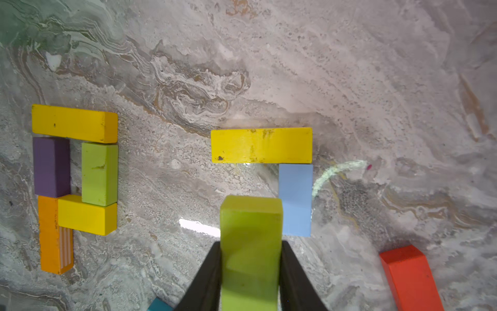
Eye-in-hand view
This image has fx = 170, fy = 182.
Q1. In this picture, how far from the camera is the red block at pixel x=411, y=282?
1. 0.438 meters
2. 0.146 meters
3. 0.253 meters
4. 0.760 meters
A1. 2

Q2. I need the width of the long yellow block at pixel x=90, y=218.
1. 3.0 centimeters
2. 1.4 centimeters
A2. 1

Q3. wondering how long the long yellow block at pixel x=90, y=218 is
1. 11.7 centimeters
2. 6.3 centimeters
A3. 2

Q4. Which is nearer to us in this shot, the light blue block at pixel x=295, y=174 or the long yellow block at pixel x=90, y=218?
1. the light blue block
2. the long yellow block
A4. 1

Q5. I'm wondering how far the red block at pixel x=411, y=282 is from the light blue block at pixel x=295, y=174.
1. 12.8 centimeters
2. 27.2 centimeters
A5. 1

